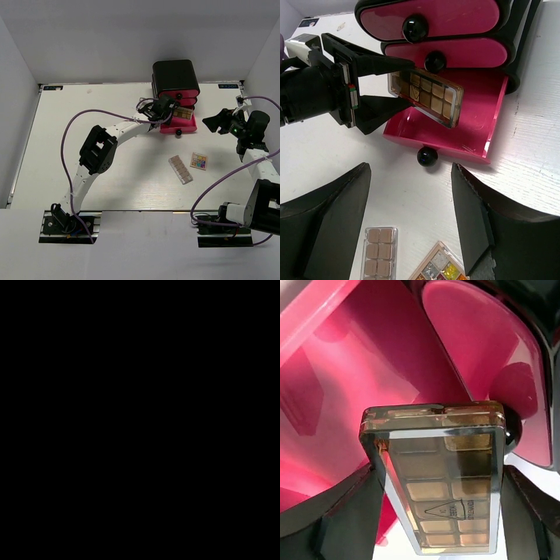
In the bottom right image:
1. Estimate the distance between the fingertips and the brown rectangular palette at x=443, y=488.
8 millimetres
